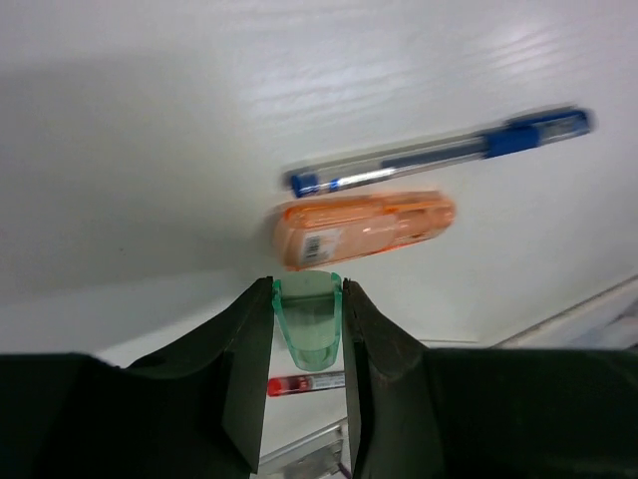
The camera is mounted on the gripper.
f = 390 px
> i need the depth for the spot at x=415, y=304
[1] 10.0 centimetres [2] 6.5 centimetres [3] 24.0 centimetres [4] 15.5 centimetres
3
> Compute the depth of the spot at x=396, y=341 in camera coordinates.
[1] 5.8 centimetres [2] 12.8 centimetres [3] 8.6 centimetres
3
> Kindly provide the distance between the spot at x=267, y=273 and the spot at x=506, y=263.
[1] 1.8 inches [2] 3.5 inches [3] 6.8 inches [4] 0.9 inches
3
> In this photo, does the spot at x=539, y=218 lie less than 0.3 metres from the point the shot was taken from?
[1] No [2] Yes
2
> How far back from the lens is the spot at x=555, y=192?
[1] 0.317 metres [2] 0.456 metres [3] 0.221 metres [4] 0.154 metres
3
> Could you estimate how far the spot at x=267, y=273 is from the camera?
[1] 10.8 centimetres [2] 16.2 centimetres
2
